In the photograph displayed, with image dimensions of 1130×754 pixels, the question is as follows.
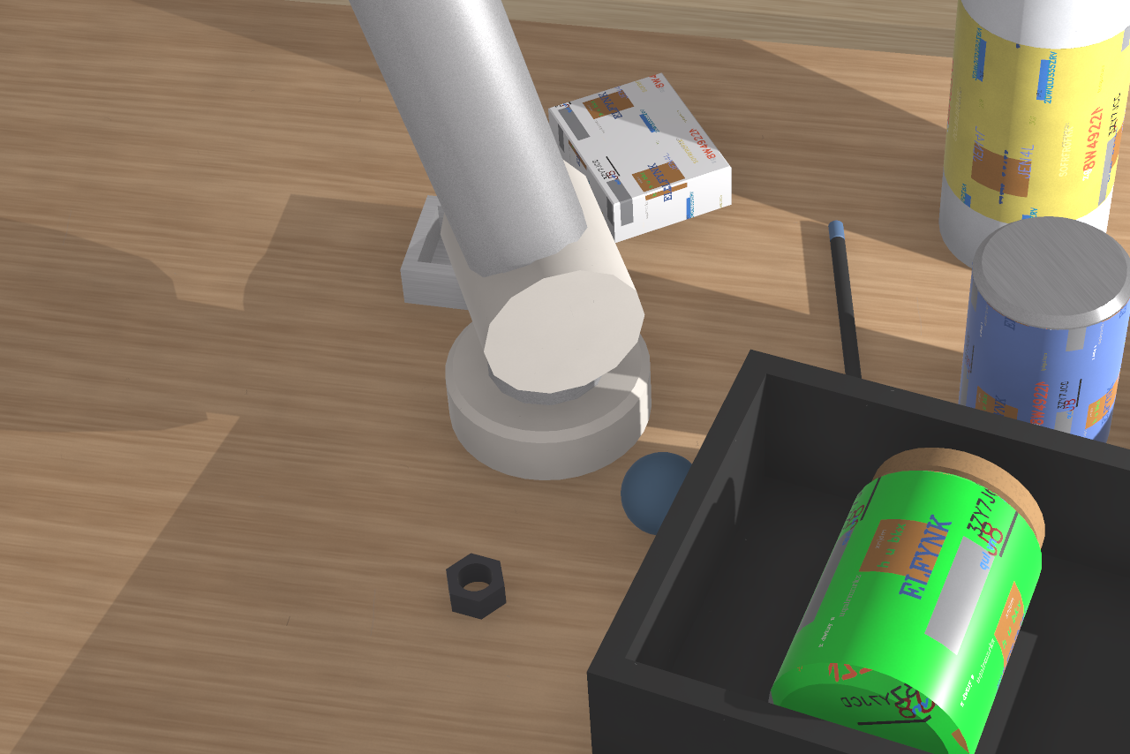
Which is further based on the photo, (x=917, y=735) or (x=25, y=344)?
(x=25, y=344)

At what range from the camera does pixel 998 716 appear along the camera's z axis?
1081 millimetres

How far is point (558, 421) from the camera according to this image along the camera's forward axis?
117.2 cm

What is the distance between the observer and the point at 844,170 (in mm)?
1337

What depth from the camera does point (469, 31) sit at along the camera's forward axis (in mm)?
1008

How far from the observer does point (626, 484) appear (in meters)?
1.149

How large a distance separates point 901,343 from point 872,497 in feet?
0.620

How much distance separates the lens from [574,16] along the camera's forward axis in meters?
2.630

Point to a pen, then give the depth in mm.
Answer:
(844, 299), 1258 mm

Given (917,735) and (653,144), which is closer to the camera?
(917,735)

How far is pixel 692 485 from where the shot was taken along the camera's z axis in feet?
3.566

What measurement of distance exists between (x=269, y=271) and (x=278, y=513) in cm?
17.1

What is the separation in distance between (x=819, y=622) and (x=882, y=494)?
74mm

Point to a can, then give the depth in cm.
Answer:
(1047, 325), 110.1 cm

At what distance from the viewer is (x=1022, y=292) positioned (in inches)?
43.74

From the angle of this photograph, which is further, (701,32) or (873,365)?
(701,32)

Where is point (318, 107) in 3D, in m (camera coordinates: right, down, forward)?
(-0.141, -0.154, 1.396)

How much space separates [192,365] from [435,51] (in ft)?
1.028

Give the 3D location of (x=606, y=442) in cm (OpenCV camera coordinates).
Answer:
(2.0, 3.2, 118.0)
